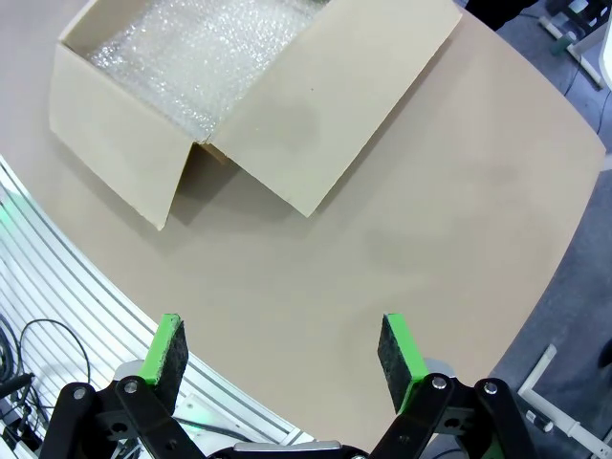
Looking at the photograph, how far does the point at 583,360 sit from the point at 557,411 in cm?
48.7

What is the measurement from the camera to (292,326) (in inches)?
15.08

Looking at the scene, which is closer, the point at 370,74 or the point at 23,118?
the point at 370,74

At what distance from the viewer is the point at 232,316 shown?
15.12 inches

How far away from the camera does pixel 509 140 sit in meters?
0.382

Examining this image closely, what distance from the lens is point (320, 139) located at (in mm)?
332

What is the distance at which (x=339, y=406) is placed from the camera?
38.1cm

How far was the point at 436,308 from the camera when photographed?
38.1 centimetres

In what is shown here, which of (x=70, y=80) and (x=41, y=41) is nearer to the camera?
(x=70, y=80)

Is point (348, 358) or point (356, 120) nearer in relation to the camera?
point (356, 120)

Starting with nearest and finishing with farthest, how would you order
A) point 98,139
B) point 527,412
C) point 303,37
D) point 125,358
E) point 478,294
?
point 303,37, point 98,139, point 478,294, point 125,358, point 527,412

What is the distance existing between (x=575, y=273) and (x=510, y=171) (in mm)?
1282

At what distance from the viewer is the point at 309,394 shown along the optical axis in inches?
15.02

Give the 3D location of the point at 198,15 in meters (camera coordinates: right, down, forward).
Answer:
(-0.144, -0.293, 0.381)

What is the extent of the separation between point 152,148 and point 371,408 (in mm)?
377

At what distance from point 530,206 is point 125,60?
55.9 centimetres

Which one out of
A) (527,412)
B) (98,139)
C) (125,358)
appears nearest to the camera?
(98,139)

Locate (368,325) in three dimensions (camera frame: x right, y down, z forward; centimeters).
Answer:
(7.1, 10.2, 38.2)

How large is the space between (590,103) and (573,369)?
4.266ft

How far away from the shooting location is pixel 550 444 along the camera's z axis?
1.186 m

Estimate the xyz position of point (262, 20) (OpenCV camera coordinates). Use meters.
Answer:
(-0.056, -0.275, 0.381)

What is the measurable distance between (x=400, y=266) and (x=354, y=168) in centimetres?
12.2

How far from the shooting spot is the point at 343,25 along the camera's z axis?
0.304 metres
